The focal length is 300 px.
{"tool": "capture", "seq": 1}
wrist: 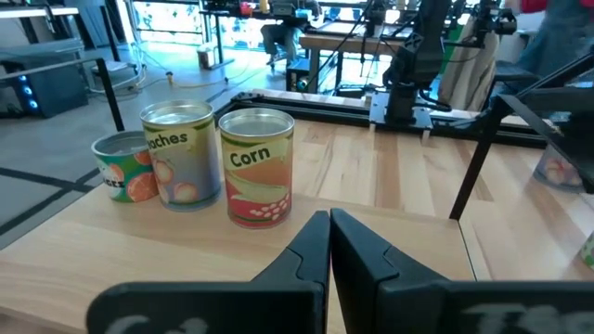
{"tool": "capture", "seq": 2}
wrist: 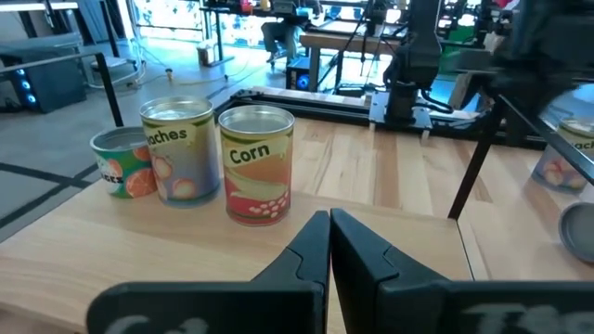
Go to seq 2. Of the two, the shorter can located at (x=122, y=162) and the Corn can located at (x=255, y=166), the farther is the shorter can.
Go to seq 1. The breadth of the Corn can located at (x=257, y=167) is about 2.4 in.
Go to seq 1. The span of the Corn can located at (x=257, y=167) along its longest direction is 4.6 in.
